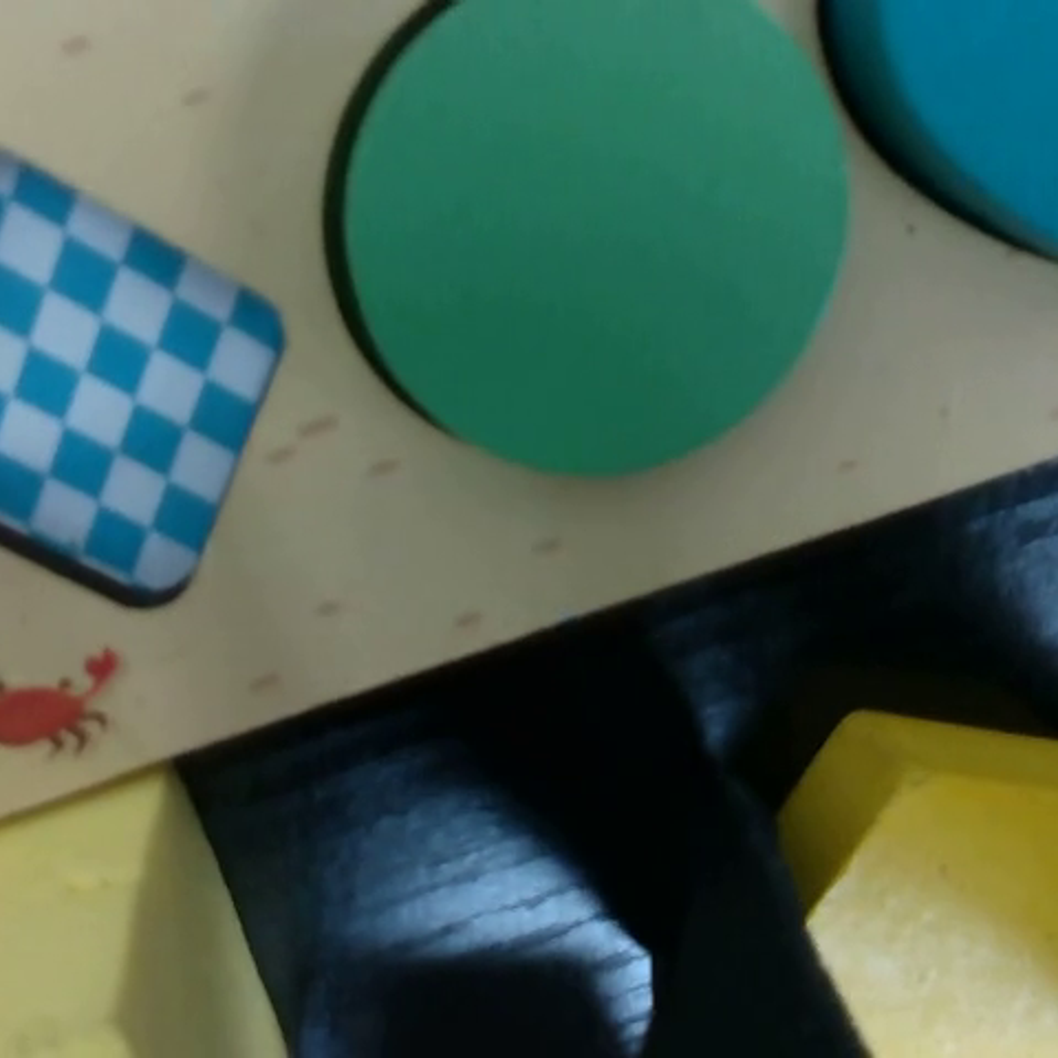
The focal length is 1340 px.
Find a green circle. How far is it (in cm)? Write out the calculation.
Position in the image: (596, 188)
Endpoints: (336, 236), (843, 236)
Span in the image = 843 - 336 = 507 px
Actual span ≈ 3.4 cm
Distance from the camera = focal length × actual span / span in the image = 1340 × 3.4 / 507 = 9.0 cm
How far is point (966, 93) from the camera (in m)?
0.089
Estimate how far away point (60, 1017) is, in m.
0.082
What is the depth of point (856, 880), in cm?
10.4
